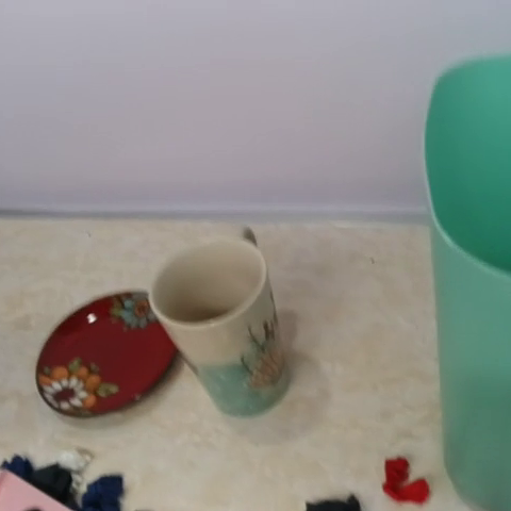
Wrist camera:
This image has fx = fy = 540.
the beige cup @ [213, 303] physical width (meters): 0.079
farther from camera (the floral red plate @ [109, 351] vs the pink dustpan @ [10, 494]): floral red plate
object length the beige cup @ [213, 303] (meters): 0.152
